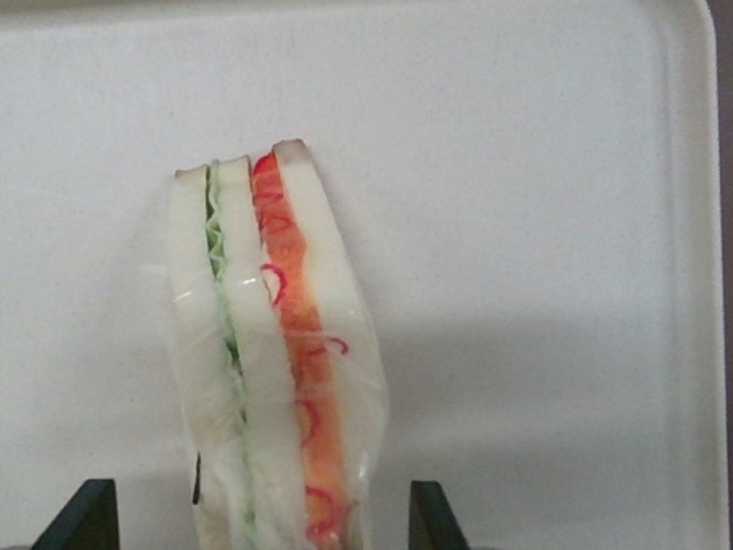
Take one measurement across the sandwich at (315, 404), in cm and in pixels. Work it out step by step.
True size ≈ 5.3 cm
Edge pixels: (185, 423), (386, 394)
Size in pixels = √((386 − 185)² + (423 − 394)²) = 203 px
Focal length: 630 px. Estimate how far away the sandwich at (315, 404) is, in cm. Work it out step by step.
Depth = focal length × true size / size in pixels = 630 × 5.3 / 203 = 16.4 cm
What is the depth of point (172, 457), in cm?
22.3
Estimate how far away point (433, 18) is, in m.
0.22
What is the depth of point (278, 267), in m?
0.16
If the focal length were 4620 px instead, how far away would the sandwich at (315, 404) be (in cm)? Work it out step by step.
Depth = focal length × true size / size in pixels = 4620 × 5.3 / 203 = 120.6 cm
